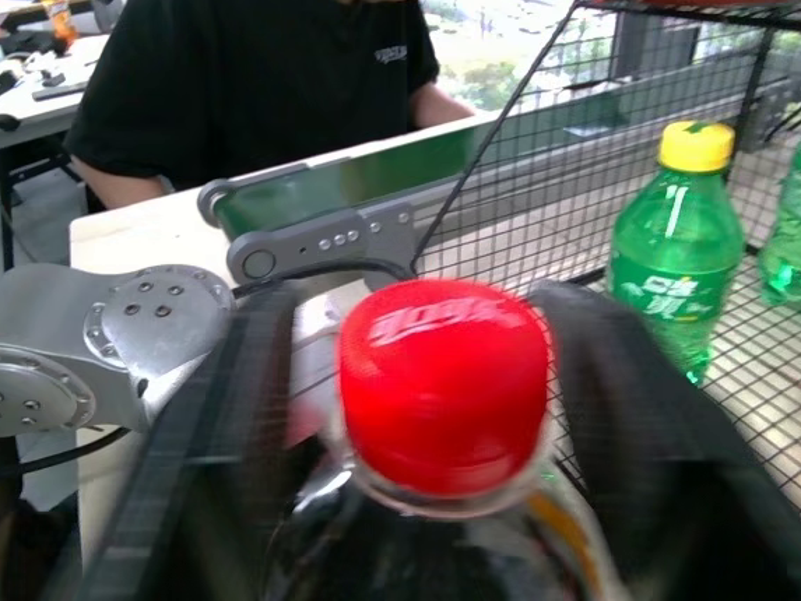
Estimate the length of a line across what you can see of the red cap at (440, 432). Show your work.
Actual size ≈ 3.3 cm
Edges: (435, 517), (449, 280)
Apparent size = √((449 − 435)² + (517 − 280)²) = 237 px
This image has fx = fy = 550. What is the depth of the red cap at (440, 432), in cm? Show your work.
Depth = focal length × actual size / apparent size = 550 × 3.3 / 237 = 7.7 cm
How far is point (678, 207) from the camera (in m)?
0.26
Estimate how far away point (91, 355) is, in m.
0.20
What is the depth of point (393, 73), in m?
0.85
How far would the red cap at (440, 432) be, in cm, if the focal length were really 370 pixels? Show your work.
Depth = focal length × actual size / apparent size = 370 × 3.3 / 237 = 5.2 cm
